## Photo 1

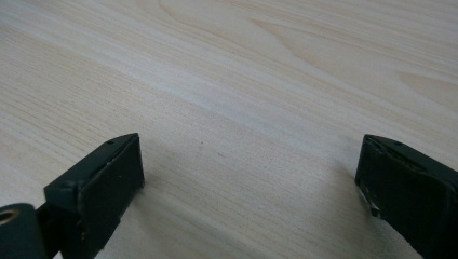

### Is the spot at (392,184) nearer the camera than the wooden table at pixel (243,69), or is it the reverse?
spot at (392,184)

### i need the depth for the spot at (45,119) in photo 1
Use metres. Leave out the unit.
0.14

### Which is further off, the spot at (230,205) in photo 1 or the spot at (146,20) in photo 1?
spot at (146,20) in photo 1

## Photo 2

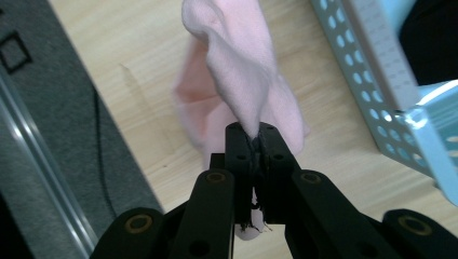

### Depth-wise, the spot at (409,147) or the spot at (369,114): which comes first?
spot at (409,147)

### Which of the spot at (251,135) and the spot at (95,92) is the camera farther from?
spot at (95,92)

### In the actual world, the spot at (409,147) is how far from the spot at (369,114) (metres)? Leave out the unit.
0.04

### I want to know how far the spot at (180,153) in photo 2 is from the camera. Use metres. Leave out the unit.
0.21

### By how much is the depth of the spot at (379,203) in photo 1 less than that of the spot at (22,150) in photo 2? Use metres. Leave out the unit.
0.78

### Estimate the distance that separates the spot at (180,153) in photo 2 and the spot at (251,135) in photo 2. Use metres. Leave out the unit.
0.12

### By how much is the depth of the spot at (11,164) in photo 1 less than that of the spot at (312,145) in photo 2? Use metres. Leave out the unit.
0.08

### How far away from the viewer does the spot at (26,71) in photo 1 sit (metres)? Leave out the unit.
0.16

